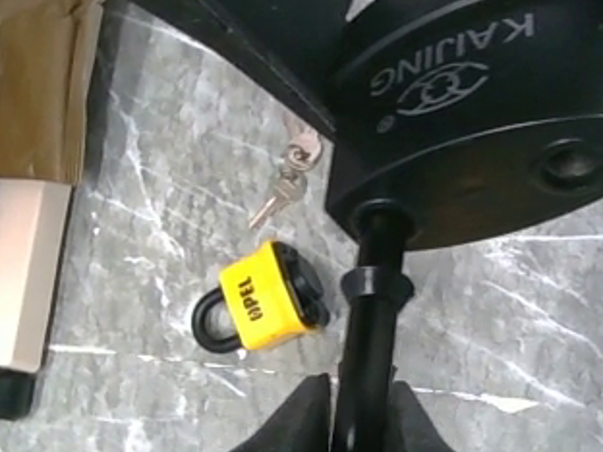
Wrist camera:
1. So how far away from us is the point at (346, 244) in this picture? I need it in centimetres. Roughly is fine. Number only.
39
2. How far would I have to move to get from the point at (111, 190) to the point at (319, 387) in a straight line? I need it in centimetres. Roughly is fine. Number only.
35
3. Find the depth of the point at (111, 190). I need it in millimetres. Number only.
459
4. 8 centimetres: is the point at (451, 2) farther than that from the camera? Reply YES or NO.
YES
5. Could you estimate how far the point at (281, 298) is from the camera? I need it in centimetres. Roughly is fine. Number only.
36
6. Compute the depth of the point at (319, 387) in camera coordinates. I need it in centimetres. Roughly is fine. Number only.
14
